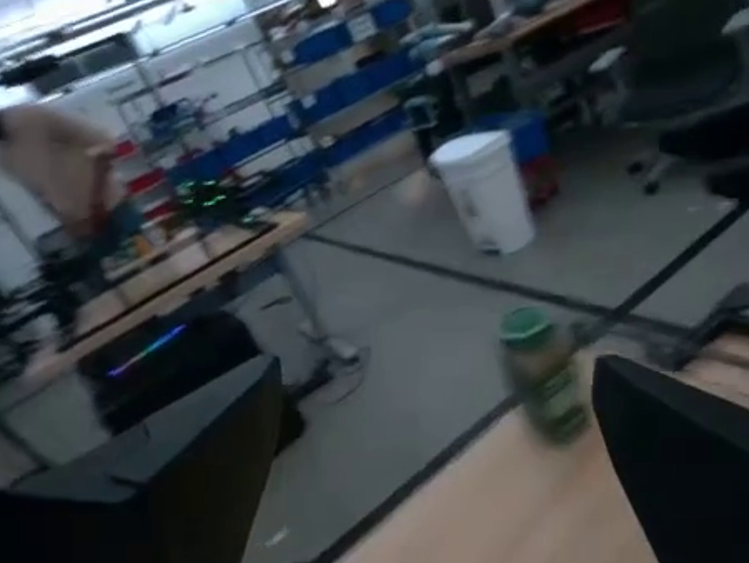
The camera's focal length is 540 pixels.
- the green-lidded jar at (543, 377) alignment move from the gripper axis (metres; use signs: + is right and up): [+0.095, -0.136]
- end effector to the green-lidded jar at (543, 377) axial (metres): 0.246
